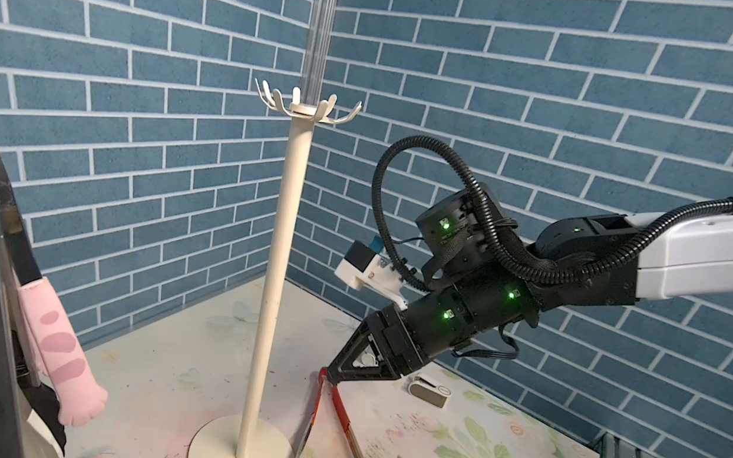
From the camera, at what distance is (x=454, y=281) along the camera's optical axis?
0.399m

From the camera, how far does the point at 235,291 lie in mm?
803

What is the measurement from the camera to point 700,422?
715 millimetres

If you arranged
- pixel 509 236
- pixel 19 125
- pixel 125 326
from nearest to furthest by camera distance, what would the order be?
pixel 509 236 < pixel 19 125 < pixel 125 326

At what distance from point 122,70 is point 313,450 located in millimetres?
558

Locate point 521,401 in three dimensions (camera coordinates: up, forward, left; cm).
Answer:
(-32.0, 82.5, -29.1)

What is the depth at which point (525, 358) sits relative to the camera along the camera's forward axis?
31.89 inches

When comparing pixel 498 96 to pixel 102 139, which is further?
pixel 498 96

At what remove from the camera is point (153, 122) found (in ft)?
1.896

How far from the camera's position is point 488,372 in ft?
2.769

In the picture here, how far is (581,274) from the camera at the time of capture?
1.175ft

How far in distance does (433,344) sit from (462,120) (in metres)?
0.493

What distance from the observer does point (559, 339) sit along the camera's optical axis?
30.69 inches

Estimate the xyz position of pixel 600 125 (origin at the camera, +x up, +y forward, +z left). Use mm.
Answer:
(137, 711, -335)

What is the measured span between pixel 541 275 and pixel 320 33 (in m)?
0.683

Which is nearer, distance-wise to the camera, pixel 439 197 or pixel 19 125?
pixel 19 125

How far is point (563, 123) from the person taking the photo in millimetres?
730

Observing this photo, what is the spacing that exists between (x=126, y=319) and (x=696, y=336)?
0.917 metres

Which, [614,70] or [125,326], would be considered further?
[614,70]

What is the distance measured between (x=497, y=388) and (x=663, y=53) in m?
0.562

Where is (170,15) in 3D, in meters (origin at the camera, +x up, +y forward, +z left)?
(0.287, 0.558, 0.285)

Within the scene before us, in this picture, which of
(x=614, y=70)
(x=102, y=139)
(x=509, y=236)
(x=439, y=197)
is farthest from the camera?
(x=439, y=197)

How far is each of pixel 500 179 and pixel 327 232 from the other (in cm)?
37.6
